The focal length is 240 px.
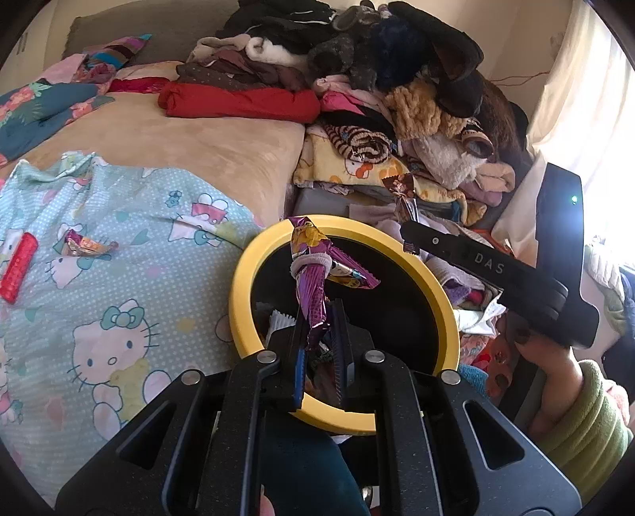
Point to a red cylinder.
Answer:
(18, 265)

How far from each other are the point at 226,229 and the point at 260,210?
124mm

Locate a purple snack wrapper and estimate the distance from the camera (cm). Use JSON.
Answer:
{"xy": [313, 294], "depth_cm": 10.4}

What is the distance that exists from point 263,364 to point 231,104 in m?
0.747

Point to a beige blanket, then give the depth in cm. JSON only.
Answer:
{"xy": [199, 146], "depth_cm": 45.0}

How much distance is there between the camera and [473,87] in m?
0.514

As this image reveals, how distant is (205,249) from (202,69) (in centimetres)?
68.5

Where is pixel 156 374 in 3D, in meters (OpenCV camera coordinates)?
(-0.136, 0.104, 0.154)

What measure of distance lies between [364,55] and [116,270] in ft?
2.885

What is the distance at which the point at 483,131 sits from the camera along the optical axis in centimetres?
63.2

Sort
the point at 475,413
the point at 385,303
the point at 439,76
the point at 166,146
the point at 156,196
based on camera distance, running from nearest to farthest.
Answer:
1. the point at 475,413
2. the point at 156,196
3. the point at 385,303
4. the point at 166,146
5. the point at 439,76

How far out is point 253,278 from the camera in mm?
233

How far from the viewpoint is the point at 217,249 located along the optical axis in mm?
273

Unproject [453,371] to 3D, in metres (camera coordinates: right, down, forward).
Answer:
(0.045, 0.040, 0.065)

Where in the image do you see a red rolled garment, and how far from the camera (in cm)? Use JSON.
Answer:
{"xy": [237, 103], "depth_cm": 60.5}

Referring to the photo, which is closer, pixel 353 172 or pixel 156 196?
pixel 156 196

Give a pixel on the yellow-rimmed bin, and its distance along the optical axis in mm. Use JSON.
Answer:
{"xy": [242, 278], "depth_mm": 220}

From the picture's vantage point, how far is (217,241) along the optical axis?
0.920 ft

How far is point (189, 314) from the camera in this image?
0.679 ft

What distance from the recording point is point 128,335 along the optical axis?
16.3cm

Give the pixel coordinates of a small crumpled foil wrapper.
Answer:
(86,246)

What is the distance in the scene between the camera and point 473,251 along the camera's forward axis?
5.07 inches

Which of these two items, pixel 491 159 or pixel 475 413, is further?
pixel 491 159
